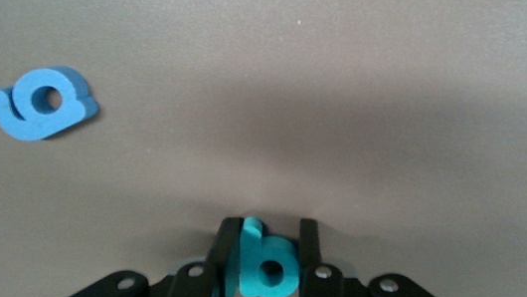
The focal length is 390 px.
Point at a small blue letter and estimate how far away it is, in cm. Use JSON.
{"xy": [23, 112], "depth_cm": 13.9}
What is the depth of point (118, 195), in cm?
15.4
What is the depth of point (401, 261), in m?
0.158
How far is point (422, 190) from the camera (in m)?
0.153
